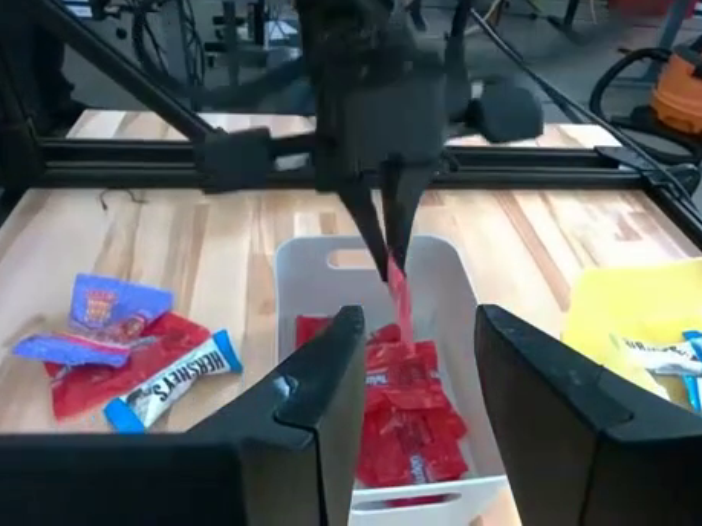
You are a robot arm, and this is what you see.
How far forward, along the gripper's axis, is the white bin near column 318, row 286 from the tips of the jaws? 0.267 metres
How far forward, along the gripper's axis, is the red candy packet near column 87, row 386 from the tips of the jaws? 0.191 metres
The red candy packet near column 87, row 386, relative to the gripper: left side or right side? Left
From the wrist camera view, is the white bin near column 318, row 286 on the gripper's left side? Yes
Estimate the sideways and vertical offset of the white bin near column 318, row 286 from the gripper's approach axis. 0.064 metres left and 0.116 metres down
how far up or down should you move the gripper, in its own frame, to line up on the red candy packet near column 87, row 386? 0.156 metres down
